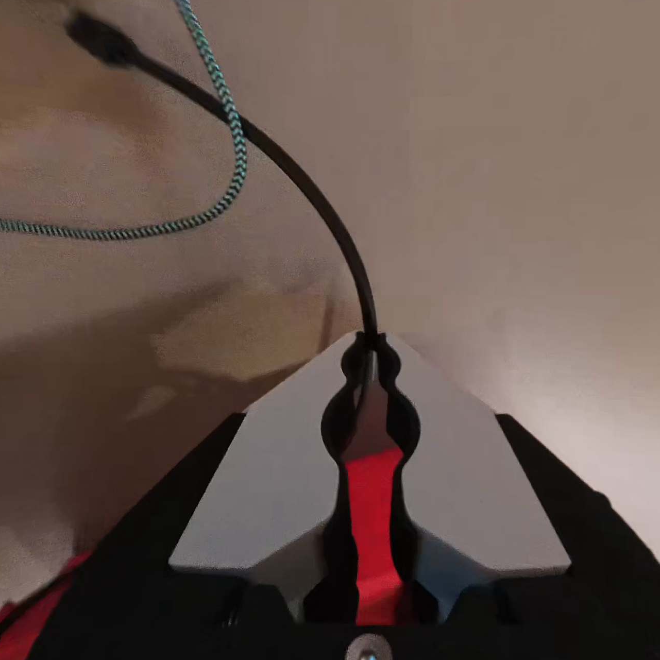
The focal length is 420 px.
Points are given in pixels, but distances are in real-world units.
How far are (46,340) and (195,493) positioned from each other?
0.586 ft

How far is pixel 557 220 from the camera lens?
0.226 meters

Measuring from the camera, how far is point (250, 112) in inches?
7.60

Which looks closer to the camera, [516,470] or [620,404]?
[516,470]

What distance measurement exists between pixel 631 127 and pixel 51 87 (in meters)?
0.265

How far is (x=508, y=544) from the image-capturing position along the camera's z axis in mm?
61

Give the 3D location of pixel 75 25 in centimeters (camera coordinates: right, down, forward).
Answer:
(-9.1, -11.0, 17.8)

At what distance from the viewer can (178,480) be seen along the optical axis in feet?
0.265

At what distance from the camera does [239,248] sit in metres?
0.212

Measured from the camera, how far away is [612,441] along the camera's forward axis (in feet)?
0.957

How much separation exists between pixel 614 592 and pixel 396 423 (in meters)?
0.057

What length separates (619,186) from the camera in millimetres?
223

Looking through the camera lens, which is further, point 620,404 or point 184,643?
point 620,404

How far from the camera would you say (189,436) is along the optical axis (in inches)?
9.60

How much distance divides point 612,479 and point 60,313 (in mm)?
393

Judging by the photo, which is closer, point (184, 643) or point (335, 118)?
point (184, 643)

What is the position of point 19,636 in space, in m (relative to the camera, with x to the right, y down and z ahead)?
(-0.138, 0.140, 0.189)
